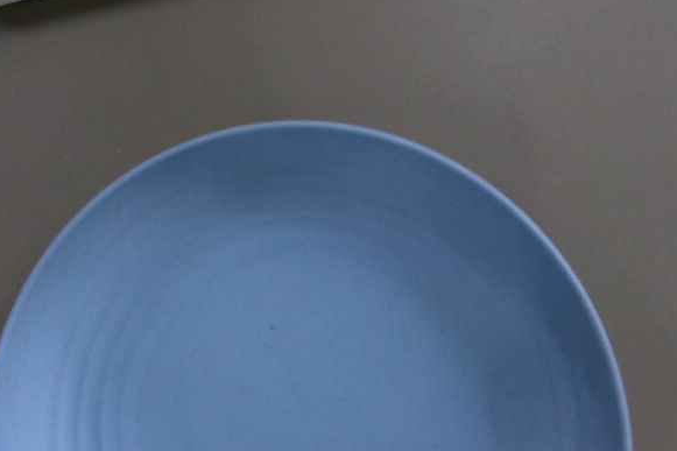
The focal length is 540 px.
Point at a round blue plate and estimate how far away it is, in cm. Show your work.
Location: (302, 349)
Opposite edges: (5, 328), (603, 328)
Size in the image = 603 - 5 = 598 px
True size: about 21.3 cm
Depth = focal length * true size / size in the image = 540 * 21.3 / 598 = 19.2 cm
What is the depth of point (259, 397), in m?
0.213
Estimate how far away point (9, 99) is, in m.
0.247
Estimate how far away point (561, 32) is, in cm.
21.9
